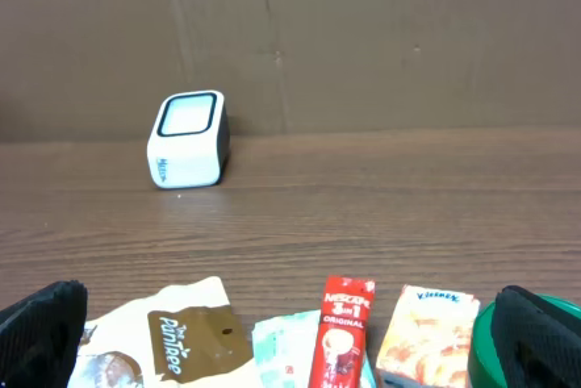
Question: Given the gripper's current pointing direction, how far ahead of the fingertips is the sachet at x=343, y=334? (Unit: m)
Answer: 0.120

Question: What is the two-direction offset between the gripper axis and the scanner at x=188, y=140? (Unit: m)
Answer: 0.128 left / 0.135 down

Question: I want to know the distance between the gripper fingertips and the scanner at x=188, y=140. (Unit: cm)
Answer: 44.8

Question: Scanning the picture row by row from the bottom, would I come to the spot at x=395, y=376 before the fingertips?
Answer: yes

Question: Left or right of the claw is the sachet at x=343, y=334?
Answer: right

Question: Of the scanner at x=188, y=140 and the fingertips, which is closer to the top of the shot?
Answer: the scanner at x=188, y=140

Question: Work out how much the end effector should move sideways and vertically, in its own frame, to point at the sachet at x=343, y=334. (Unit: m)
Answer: 0.032 right / 0.142 down

